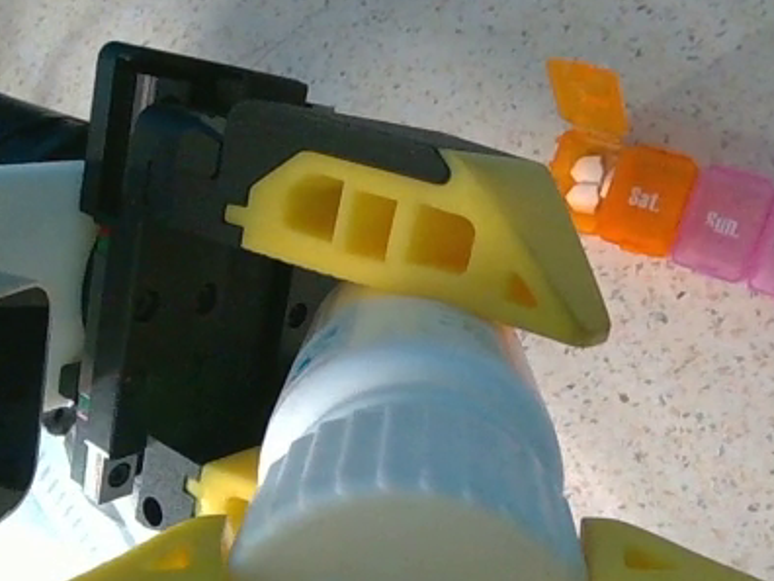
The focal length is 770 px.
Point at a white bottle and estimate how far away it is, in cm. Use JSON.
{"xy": [411, 574], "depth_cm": 7.6}
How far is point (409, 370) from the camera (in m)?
0.101
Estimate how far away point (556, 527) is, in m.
0.078
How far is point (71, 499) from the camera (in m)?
0.495
